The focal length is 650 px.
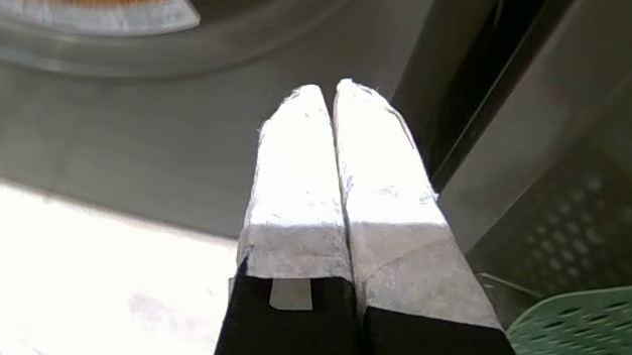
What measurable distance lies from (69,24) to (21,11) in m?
0.04

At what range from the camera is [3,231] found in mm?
722

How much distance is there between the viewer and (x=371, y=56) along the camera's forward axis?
1.440ft

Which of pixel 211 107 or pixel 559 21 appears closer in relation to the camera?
pixel 559 21

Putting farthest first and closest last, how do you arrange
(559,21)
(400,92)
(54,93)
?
1. (54,93)
2. (400,92)
3. (559,21)

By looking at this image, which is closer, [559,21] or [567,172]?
[559,21]

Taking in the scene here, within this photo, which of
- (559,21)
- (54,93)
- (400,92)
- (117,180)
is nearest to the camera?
(559,21)

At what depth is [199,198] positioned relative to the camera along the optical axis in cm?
67.2

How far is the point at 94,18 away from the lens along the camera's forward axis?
48.4 centimetres

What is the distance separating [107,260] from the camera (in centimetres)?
72.3

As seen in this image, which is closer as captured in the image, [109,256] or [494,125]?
[494,125]

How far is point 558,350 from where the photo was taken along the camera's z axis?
0.63 metres

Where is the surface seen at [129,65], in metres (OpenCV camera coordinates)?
(-0.145, -0.087, 0.496)

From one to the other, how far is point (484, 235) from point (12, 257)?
19.61 inches

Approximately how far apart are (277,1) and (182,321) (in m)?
0.40

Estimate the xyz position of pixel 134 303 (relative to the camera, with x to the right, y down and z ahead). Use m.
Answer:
(-0.197, 0.134, 0.707)

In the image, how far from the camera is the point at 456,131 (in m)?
0.54

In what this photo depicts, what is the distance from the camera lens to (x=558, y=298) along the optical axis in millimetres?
489

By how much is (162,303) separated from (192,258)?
2.27 inches

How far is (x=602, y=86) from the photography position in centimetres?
40.2

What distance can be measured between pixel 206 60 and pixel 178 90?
0.04 m

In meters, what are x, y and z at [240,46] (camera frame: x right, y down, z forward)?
(-0.055, -0.094, 0.463)

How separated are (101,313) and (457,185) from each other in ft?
1.30
